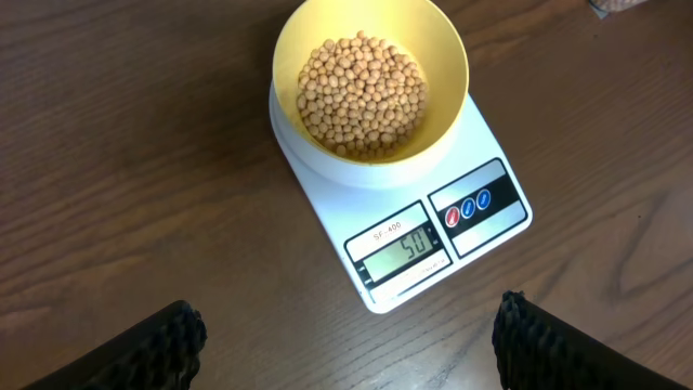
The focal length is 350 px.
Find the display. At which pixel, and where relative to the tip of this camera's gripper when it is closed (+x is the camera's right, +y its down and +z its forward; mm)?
[406, 251], offset (43, 7, 166)

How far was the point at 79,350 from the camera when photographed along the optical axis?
250 mm

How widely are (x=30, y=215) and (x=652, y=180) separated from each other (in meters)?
0.509

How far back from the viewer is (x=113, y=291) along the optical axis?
25.8 centimetres

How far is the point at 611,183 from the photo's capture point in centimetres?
30.3

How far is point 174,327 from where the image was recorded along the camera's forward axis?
84mm

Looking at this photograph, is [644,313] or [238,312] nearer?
[238,312]

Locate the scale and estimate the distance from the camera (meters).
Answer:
(403,215), 0.263 meters

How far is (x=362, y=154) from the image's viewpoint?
243 millimetres

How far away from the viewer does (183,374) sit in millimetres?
88

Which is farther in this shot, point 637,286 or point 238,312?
point 637,286

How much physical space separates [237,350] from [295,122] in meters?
0.171

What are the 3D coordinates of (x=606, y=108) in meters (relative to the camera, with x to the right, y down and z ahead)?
(0.232, -0.079, 0.313)

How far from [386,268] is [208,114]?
186 millimetres

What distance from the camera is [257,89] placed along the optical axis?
0.290m

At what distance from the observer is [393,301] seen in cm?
25.8

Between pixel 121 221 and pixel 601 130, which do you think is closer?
pixel 121 221

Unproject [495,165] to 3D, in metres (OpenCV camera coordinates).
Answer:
(0.114, -0.024, 0.274)

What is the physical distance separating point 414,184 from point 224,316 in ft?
0.567
